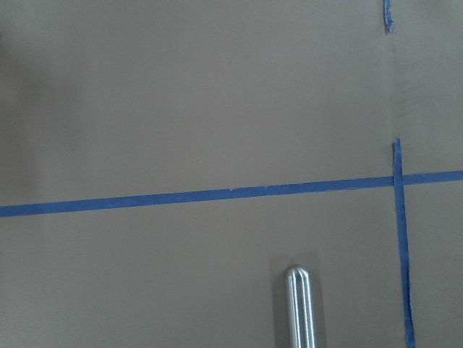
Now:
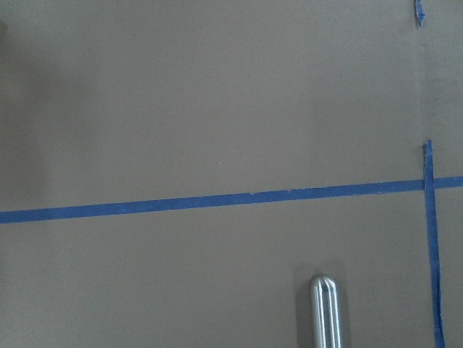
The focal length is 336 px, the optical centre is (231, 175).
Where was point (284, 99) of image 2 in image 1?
[261, 101]
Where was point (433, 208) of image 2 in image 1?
[402, 203]
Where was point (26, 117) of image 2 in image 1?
[18, 118]
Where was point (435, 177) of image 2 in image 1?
[404, 174]
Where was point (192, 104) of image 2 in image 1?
[174, 105]
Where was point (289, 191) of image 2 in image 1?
[265, 187]
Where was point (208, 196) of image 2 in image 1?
[189, 191]
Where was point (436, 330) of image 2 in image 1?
[406, 318]
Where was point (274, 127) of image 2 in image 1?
[252, 127]
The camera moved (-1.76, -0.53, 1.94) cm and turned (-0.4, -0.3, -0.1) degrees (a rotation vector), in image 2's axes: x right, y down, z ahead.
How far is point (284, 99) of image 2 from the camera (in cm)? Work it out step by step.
Match in image 1: (261, 101)
Lens distortion: small
Corrected for the turn = (261, 101) rotated by (0.4, 0.3, 0.1) degrees = (263, 99)
Disparity in x = 263 - 284 = -21 px
Pixels from centre = 263 - 231 = 32 px
Depth = (focal length * move right - pixels from centre * move ahead) / disparity = (336 * (-1.76) - 32 * 1.94) / (-21) = (-591.36 - 62.08) / (-21) = -653.44 / (-21) = 31.1 cm
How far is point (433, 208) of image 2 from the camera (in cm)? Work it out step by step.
Match in image 1: (402, 203)
Lens distortion: small
Corrected for the turn = (402, 203) rotated by (0.4, 0.3, 0.1) degrees = (404, 201)
Disparity in x = 404 - 433 = -29 px
Pixels from centre = 404 - 231 = 173 px
Depth = (focal length * move right - pixels from centre * move ahead) / disparity = (336 * (-1.76) - 173 * 1.94) / (-29) = (-591.36 - 335.62) / (-29) = -926.98 / (-29) = 32.0 cm
